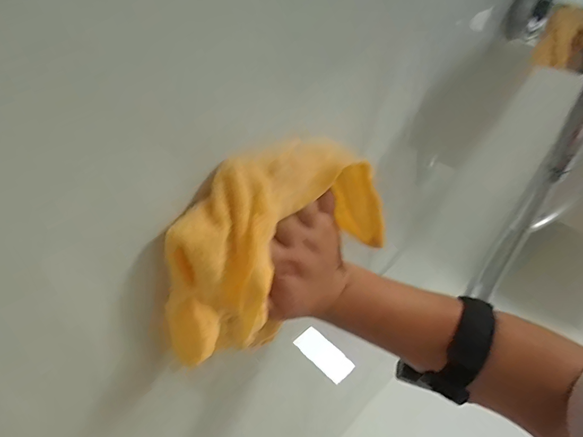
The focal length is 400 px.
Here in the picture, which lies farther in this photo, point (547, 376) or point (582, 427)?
point (547, 376)

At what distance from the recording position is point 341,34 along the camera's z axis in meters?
0.631

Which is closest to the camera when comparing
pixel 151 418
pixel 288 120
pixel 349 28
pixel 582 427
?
pixel 582 427

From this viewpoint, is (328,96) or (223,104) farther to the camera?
(223,104)

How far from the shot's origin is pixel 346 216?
304 mm

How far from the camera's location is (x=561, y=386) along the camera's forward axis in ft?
0.949

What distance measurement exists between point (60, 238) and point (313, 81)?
61.4cm

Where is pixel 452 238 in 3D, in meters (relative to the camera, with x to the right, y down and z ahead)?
(0.295, 0.037, 0.725)

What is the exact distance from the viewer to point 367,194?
0.287 metres

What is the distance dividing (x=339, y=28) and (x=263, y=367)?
2.950ft

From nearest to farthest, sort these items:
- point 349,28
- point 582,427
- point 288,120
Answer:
point 582,427, point 349,28, point 288,120

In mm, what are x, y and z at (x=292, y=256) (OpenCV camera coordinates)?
(0, 25, 266)

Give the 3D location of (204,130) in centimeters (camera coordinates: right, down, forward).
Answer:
(-18.9, -19.2, 85.7)

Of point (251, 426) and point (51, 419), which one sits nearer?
point (51, 419)

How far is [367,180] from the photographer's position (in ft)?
0.919

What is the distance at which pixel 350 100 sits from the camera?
0.688 metres

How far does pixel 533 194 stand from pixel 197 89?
0.639 m

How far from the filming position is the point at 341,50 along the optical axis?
2.125ft

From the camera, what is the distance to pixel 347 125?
2.357 feet

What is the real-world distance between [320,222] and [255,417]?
101.0cm

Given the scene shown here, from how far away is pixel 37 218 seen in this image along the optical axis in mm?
790

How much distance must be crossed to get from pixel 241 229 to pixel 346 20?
20.43 inches
